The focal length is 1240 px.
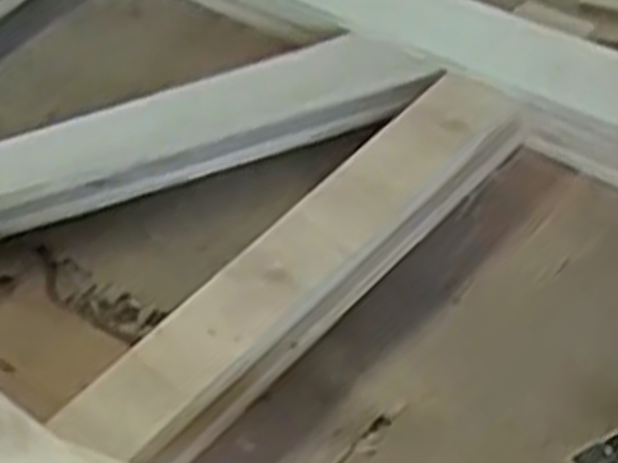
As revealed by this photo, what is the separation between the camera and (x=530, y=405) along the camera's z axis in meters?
0.822

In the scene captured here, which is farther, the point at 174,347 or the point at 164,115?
the point at 164,115

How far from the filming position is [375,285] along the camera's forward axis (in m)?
0.885

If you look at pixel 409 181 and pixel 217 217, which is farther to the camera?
pixel 217 217

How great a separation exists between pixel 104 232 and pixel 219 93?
5.93 inches

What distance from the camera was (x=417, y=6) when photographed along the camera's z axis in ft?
3.473

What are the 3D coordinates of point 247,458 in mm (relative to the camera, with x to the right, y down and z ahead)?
(-42, 155, 843)

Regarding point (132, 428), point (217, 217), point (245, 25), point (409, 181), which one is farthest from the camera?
point (245, 25)

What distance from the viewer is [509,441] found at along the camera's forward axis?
81.2 cm

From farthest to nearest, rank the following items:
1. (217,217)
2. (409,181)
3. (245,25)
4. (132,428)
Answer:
1. (245,25)
2. (217,217)
3. (409,181)
4. (132,428)

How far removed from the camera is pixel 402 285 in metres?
0.906

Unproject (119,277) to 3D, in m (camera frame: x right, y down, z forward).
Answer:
(-0.149, 0.037, 0.990)

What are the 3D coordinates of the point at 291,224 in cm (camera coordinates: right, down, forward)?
(-1.2, -0.5, 87.7)

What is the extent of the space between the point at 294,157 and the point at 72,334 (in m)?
0.234

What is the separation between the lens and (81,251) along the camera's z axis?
3.352ft

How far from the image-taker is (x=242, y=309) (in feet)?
2.815

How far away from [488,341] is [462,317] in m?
0.027

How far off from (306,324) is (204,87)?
267 mm

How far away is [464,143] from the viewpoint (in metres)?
0.925

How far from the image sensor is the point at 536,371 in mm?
835

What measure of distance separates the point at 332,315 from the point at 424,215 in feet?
0.328

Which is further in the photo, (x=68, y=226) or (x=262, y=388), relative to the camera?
(x=68, y=226)

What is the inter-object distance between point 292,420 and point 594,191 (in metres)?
0.294
